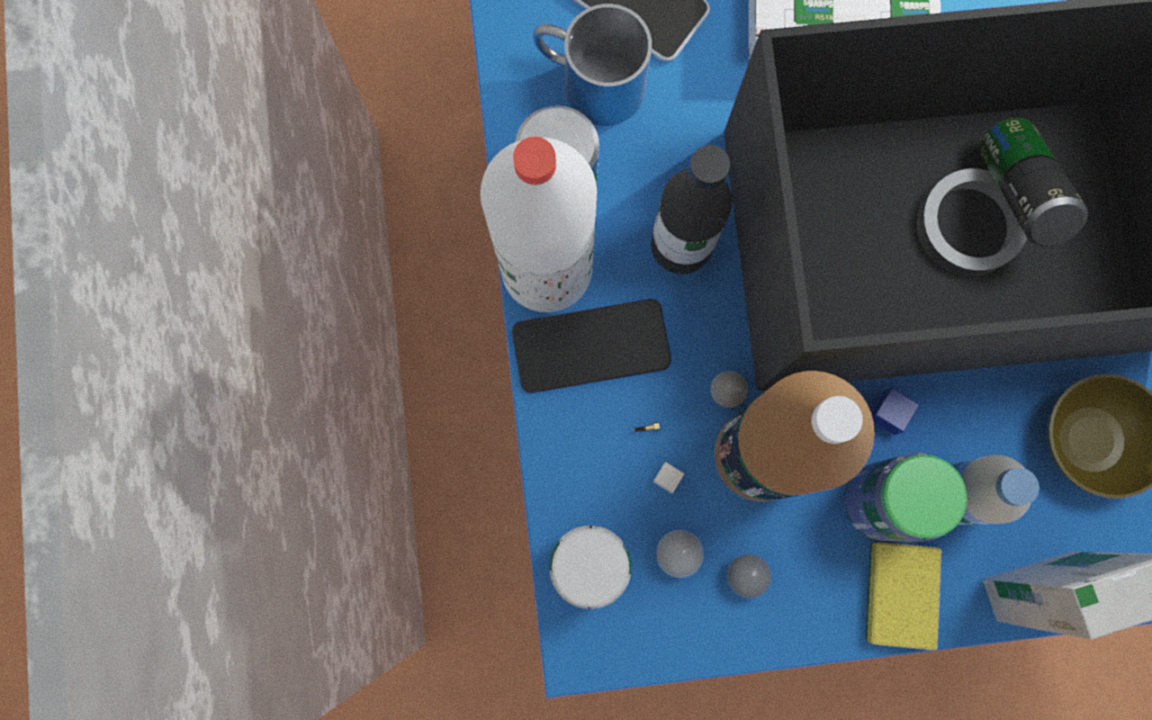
| measured distance the spot at pixel (751,166) to the jar near (906,499) | 12 inches. |
| the can near (1032,183) camera range | 38 inches. |
| the spot at pixel (820,311) depth (from camera) | 41 inches. |
